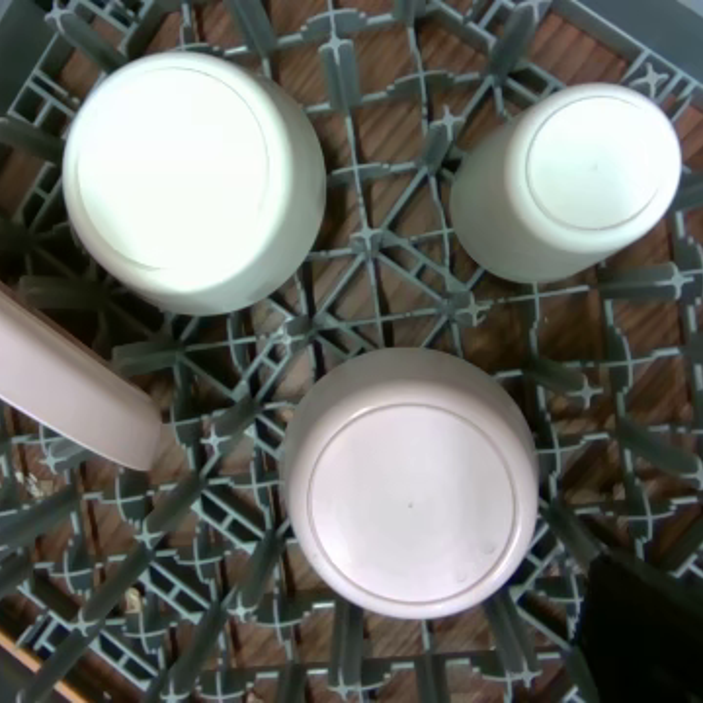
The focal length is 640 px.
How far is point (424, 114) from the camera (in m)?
0.320
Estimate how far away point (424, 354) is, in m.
0.282
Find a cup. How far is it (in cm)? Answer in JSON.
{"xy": [569, 178], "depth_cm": 21.4}
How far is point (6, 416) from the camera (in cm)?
37.6
